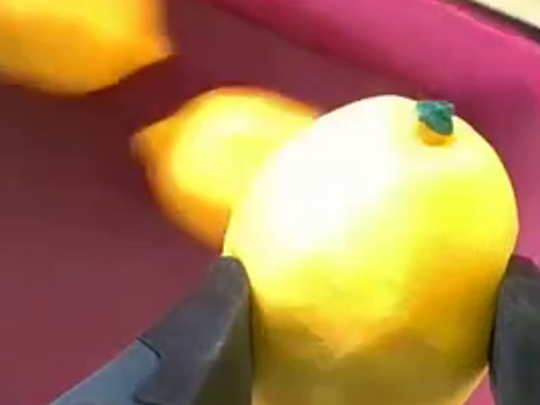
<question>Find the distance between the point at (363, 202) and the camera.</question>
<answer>92 mm</answer>
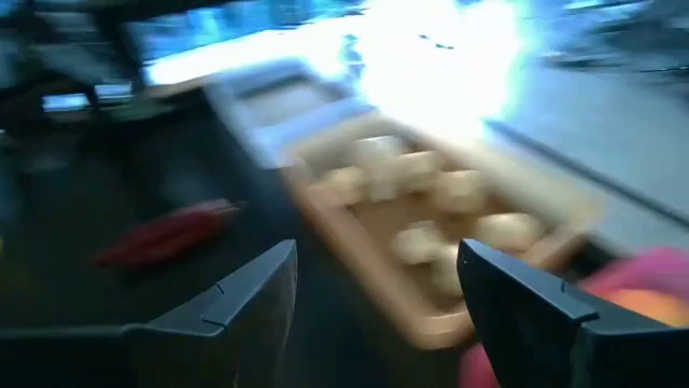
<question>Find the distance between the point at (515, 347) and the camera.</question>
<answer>76 mm</answer>
